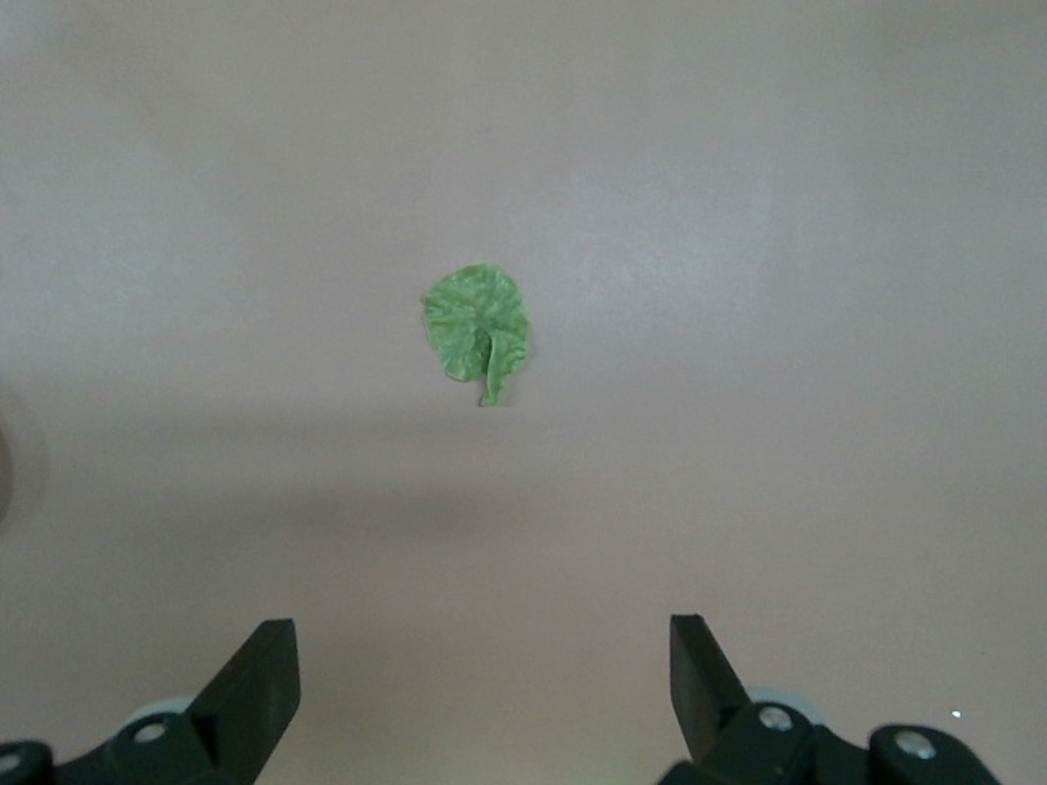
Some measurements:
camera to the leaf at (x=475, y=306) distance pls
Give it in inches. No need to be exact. 24
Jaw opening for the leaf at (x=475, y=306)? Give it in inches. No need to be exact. 4
